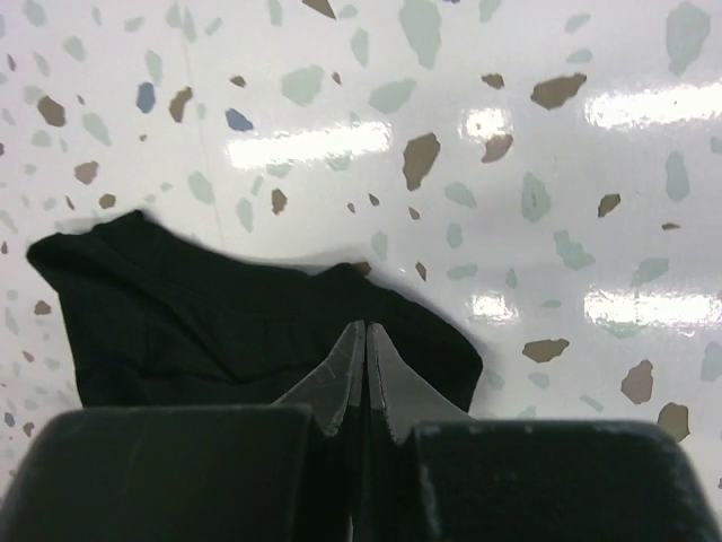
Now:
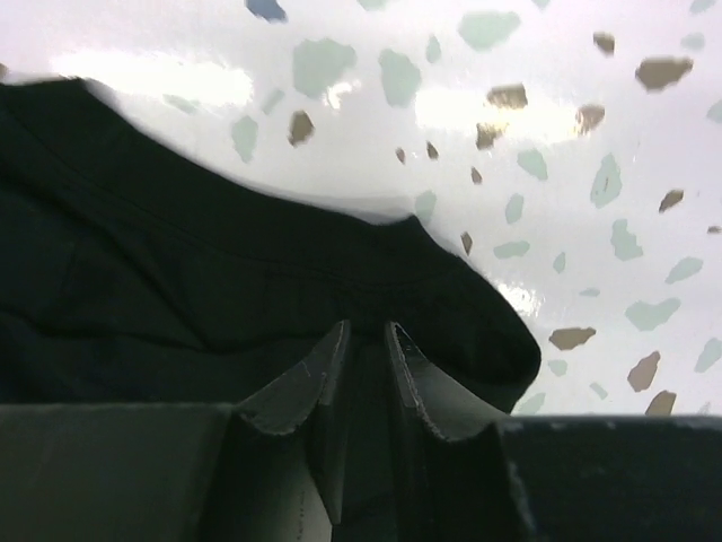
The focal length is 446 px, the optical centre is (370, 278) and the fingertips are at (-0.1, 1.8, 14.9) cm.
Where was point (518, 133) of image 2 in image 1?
[439, 171]
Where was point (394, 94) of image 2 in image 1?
[335, 161]
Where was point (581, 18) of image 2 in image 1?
[467, 67]
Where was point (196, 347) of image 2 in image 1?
[228, 380]
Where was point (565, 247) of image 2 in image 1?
[512, 264]
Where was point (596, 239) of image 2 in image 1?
[541, 253]
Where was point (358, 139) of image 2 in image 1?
[318, 201]
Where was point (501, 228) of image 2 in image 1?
[448, 254]
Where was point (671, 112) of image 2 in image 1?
[578, 123]
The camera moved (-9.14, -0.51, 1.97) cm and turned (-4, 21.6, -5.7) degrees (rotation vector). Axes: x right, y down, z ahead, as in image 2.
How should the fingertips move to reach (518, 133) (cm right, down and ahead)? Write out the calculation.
Same point in image 1: (439, 171)
Lens distortion: small
Corrected for the turn = (439, 171) rotated by (4, -21.6, 5.7) degrees = (281, 135)
Disparity in x = 281 − 518 = -237 px
Pixels from centre = 281 − 370 = -89 px
Depth = (focal length × move right − pixels from centre × move ahead) / disparity = (446 × (-9.14) − (-89) × 1.97) / (-237) = (-4076.44 − (-175.33)) / (-237) = -3901.11 / (-237) = 16.5 cm
Right of the camera = (x − centre x) × depth / focal length = (518 − 370) × 16.5 / 446 = 5.5 cm
Down from the camera = (y − centre y) × depth / focal length = (133 − 278) × 16.5 / 446 = -5.4 cm
Offset = (right, down, depth) − fingertips = (5.5, -5.4, 16.5) − (-0.1, 1.8, 14.9) = (5.6, -7.2, 1.6) cm
Between the fingers? no
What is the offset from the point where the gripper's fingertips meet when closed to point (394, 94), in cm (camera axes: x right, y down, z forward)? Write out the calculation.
Same point in image 1: (335, 161)
Lens distortion: small
Corrected for the turn = (335, 161) rotated by (4, -21.6, 5.7) degrees = (165, 100)
Disparity in x = 165 − 394 = -229 px
Pixels from centre = 165 − 370 = -205 px
Depth = (focal length × move right − pixels from centre × move ahead) / disparity = (446 × (-9.14) − (-205) × 1.97) / (-229) = (-4076.44 − (-403.85)) / (-229) = -3672.59 / (-229) = 16.0 cm
Right of the camera = (x − centre x) × depth / focal length = (394 − 370) × 16.0 / 446 = 0.9 cm
Down from the camera = (y − centre y) × depth / focal length = (94 − 278) × 16.0 / 446 = -6.6 cm
Offset = (right, down, depth) − fingertips = (0.9, -6.6, 16.0) − (-0.1, 1.8, 14.9) = (1.0, -8.4, 1.1) cm
Between the fingers? no
